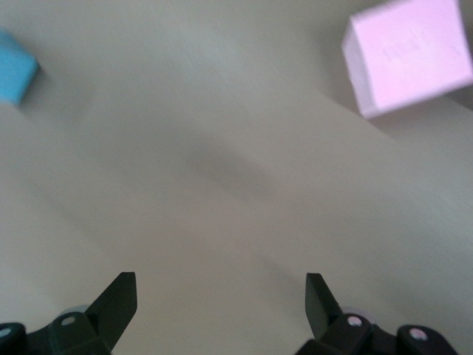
**Question:** Along the tool's pointing axis, how far past the tip is the pink block?
**Answer:** Approx. 3.7 centimeters.

**Question:** depth from camera for the light blue cube
**Answer:** 31.5 centimeters or so.

**Question:** Up or down from the gripper's aim in the wrist cam: how far to the pink block?
**Answer:** About 14.5 centimeters up.

**Question:** Is the gripper to the left of the light blue cube in the image? Reply YES or NO.
**Answer:** NO

**Question:** Does the pink block lie left or right of the jaws?
**Answer:** Right, as far as I can tell.

